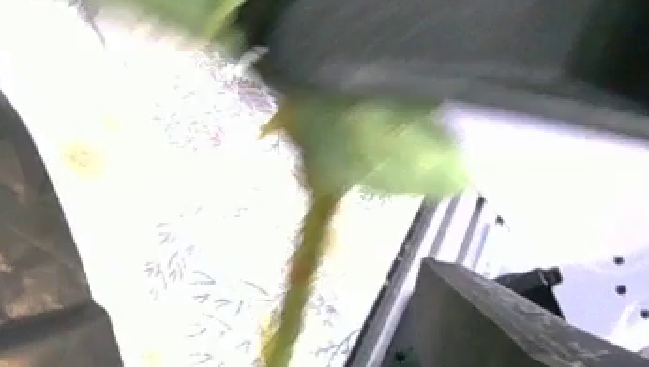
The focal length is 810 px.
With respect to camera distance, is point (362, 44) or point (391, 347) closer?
point (362, 44)

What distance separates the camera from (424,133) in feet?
0.41

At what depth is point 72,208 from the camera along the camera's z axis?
478mm

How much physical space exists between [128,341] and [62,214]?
0.280 feet

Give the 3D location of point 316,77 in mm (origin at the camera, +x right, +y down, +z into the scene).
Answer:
(-1, -14, 106)

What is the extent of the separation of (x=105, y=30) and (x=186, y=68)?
7.5 centimetres

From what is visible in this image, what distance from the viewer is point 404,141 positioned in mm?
123

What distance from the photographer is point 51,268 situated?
0.44m

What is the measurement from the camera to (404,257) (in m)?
0.72

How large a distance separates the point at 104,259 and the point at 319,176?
1.251ft

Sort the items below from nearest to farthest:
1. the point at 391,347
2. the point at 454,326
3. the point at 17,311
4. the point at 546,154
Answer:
the point at 454,326 → the point at 17,311 → the point at 391,347 → the point at 546,154

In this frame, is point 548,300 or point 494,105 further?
point 548,300

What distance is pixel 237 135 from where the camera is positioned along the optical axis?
0.64 meters

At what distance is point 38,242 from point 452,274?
362mm

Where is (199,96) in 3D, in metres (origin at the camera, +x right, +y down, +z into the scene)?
(-0.100, -0.069, 0.630)

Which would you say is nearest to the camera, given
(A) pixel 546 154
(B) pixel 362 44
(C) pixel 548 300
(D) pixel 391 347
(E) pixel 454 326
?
(B) pixel 362 44

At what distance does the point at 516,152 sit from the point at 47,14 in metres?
0.50

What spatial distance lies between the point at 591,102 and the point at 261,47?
58 millimetres

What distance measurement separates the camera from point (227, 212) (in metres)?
0.58

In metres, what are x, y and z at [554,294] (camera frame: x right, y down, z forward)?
(0.141, 0.070, 0.527)

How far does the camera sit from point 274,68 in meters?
0.10

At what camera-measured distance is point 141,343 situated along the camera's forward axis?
1.527 ft
